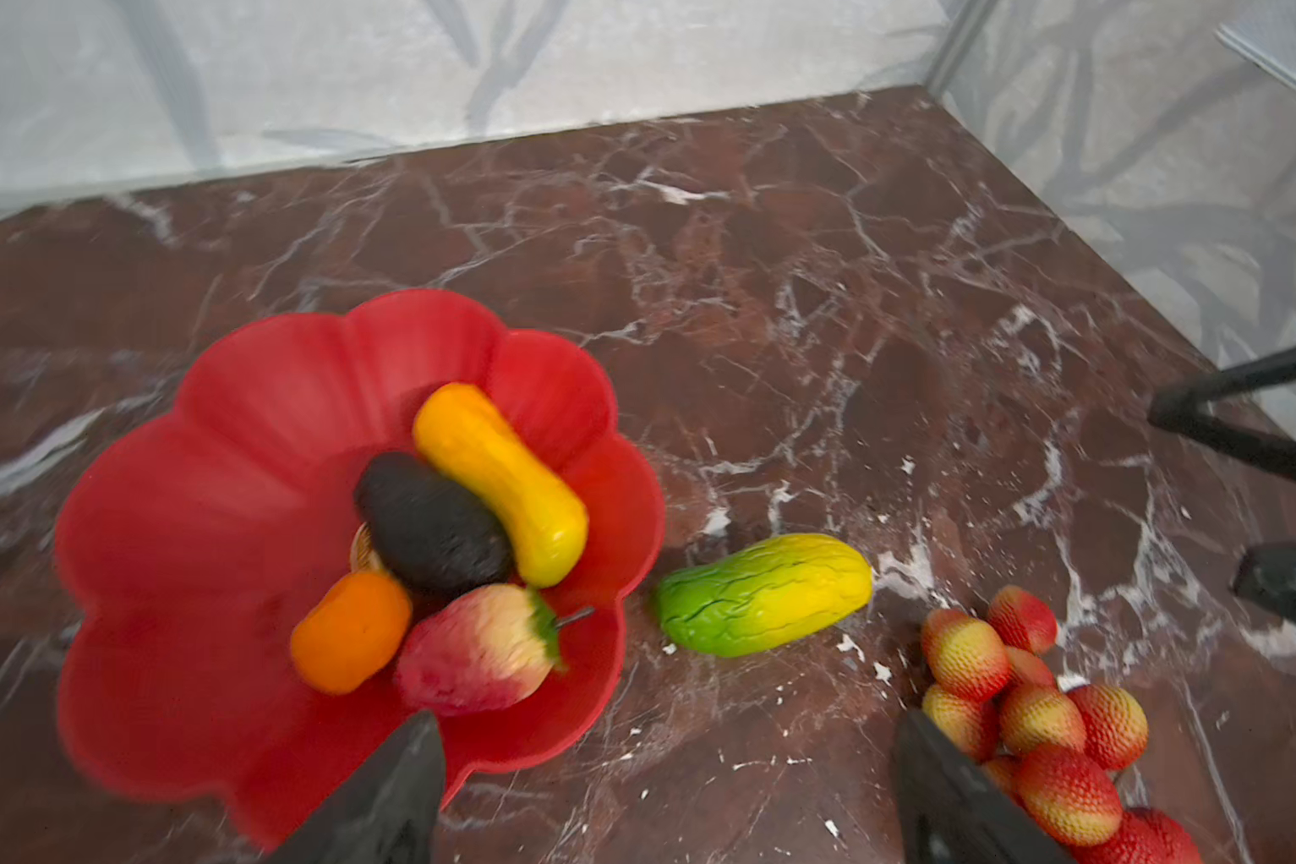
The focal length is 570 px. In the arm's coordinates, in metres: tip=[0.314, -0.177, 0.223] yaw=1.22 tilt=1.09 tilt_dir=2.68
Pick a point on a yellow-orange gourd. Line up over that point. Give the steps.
Yellow-orange gourd: at (464, 435)
Spot straight below the gripper: (573, 811)
Offset right in the picture ~ -0.073 m
Offset up in the picture ~ 0.154 m
Picture right, in the arm's axes = (cos(yaw), sin(yaw)) = (cos(1.22), sin(1.22)) = (0.344, 0.939)
Picture up, in the arm's axes = (-sin(yaw), cos(yaw)) = (-0.939, 0.344)
Move = offset right * picture right + offset up * picture up = -0.073 * (0.344, 0.939) + 0.154 * (-0.939, 0.344) = (-0.170, -0.016) m
Target = tip + move = (0.314, -0.177) + (-0.170, -0.016) = (0.144, -0.193) m
Distance to move = sqrt((-0.170)**2 + (-0.016)**2) = 0.171 m
Lined up before moving (within 0.02 m)? 0.171 >= 0.02, so no
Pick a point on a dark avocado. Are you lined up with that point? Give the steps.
Dark avocado: at (442, 544)
Spot straight below the gripper: (573, 811)
Offset right in the picture ~ -0.072 m
Offset up in the picture ~ 0.097 m
Picture right, in the arm's axes = (cos(yaw), sin(yaw)) = (cos(1.22), sin(1.22)) = (0.344, 0.939)
Picture up, in the arm's axes = (-sin(yaw), cos(yaw)) = (-0.939, 0.344)
Move = offset right * picture right + offset up * picture up = -0.072 * (0.344, 0.939) + 0.097 * (-0.939, 0.344) = (-0.116, -0.034) m
Target = tip + move = (0.314, -0.177) + (-0.116, -0.034) = (0.198, -0.211) m
Distance to move = sqrt((-0.116)**2 + (-0.034)**2) = 0.121 m
Lined up (within 0.02 m)? 0.121 >= 0.02, so no
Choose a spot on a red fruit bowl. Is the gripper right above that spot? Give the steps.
Red fruit bowl: at (205, 527)
Spot straight below the gripper: (573, 811)
Offset right in the picture ~ -0.186 m
Offset up in the picture ~ 0.108 m
Picture right, in the arm's axes = (cos(yaw), sin(yaw)) = (cos(1.22), sin(1.22)) = (0.344, 0.939)
Picture up, in the arm's axes = (-sin(yaw), cos(yaw)) = (-0.939, 0.344)
Move = offset right * picture right + offset up * picture up = -0.186 * (0.344, 0.939) + 0.108 * (-0.939, 0.344) = (-0.165, -0.138) m
Target = tip + move = (0.314, -0.177) + (-0.165, -0.138) = (0.149, -0.315) m
Distance to move = sqrt((-0.165)**2 + (-0.138)**2) = 0.215 m
Lined up (within 0.02 m)? 0.215 >= 0.02, so no
